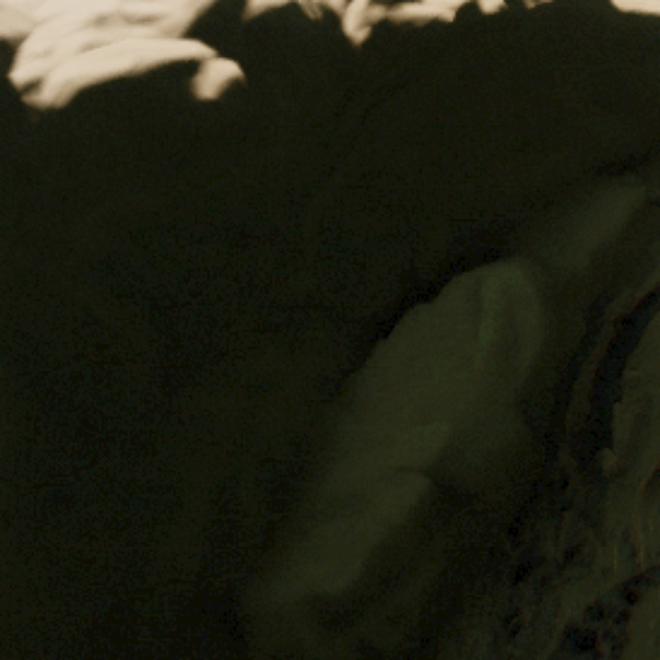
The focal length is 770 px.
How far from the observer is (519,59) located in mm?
14373

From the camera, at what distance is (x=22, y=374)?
11715mm

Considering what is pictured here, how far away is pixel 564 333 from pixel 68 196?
8162mm

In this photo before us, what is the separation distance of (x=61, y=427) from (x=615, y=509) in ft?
26.7

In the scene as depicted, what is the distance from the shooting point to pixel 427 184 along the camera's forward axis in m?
15.3

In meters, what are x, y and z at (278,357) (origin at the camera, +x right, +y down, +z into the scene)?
(-0.80, 0.37, 13.98)

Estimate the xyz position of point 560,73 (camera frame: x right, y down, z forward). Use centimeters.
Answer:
(467, -521, 1455)

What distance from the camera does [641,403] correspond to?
12205 mm

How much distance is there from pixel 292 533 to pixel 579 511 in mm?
4427

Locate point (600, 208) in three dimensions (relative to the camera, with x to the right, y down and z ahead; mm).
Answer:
(5379, -2403, 14473)

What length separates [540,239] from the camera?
14.9 meters

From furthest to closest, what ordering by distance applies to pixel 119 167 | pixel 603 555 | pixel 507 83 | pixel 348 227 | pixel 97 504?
1. pixel 348 227
2. pixel 507 83
3. pixel 97 504
4. pixel 603 555
5. pixel 119 167

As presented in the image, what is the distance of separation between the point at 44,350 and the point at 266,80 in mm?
4909

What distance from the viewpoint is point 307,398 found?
1372 cm

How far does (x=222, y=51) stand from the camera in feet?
34.0

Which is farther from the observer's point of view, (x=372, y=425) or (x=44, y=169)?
(x=372, y=425)

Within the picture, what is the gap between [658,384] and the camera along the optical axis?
40.0 feet

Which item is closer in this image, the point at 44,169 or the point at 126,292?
the point at 44,169

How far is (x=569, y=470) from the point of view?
40.7 feet

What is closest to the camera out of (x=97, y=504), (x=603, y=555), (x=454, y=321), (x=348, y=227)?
(x=603, y=555)

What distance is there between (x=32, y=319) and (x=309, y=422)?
180 inches

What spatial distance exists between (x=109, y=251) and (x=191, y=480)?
12.2 ft

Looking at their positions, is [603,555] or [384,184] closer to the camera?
[603,555]
